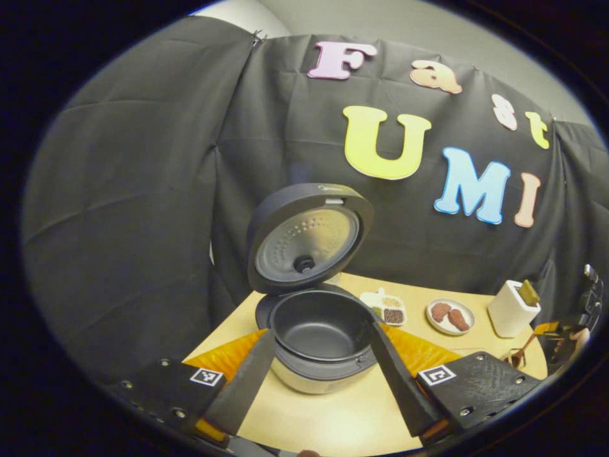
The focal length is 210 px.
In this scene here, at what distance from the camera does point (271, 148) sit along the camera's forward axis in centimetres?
86.8

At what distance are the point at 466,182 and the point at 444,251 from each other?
1.274ft

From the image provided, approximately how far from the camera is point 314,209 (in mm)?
343

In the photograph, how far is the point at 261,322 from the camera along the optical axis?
0.370 m

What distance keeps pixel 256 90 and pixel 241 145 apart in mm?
345

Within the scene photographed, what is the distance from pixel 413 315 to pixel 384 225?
1.478 feet

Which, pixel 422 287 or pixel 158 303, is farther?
pixel 422 287

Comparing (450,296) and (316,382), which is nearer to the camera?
(316,382)

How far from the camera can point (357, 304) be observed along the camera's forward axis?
44.4cm

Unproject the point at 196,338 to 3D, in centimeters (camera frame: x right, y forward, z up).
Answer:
(-64.8, 88.4, -70.9)

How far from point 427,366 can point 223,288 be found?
1257mm

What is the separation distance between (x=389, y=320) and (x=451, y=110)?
3.424ft

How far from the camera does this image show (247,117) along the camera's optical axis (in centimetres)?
83.6

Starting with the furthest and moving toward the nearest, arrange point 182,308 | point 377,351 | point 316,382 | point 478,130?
point 182,308 → point 478,130 → point 316,382 → point 377,351

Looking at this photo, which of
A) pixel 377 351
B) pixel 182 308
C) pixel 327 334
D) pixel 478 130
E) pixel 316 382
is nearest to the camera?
pixel 377 351

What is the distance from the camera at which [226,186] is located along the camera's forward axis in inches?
37.93

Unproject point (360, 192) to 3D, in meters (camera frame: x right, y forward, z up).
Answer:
(0.231, 0.817, 0.173)

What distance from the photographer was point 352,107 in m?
0.724

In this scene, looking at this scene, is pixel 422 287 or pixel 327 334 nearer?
pixel 327 334

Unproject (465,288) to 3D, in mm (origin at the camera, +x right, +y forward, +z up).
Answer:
(887, 810, -378)

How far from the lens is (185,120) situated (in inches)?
25.93

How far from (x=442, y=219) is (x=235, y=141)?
42.09 inches

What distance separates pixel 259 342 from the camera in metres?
0.117
